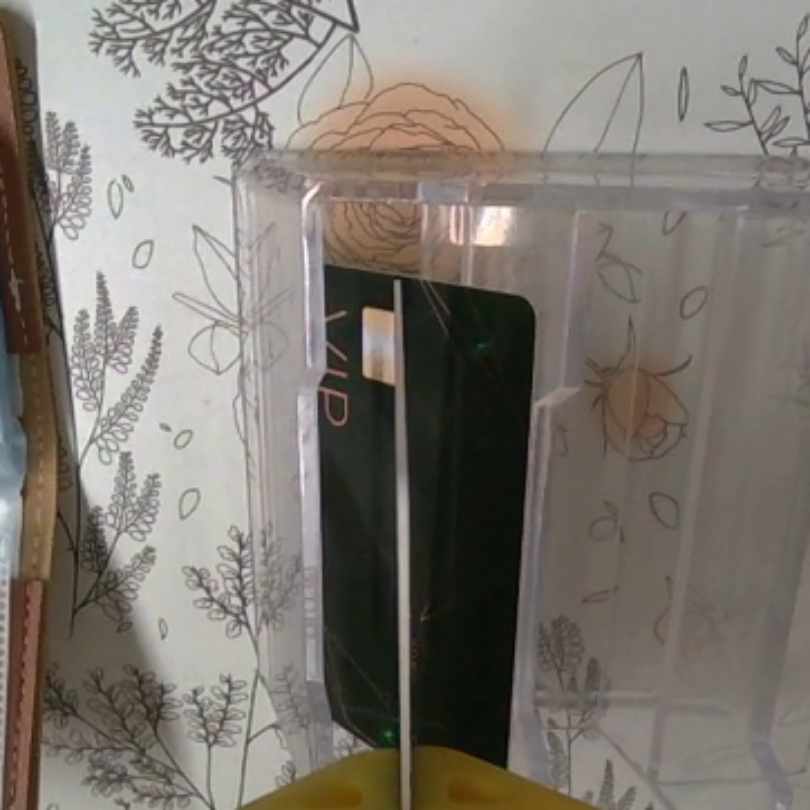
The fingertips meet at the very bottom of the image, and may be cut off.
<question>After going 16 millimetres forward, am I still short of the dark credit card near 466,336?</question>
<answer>yep</answer>
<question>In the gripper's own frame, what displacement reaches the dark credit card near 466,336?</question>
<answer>Go 8 millimetres right, 41 millimetres up and 32 millimetres forward.</answer>
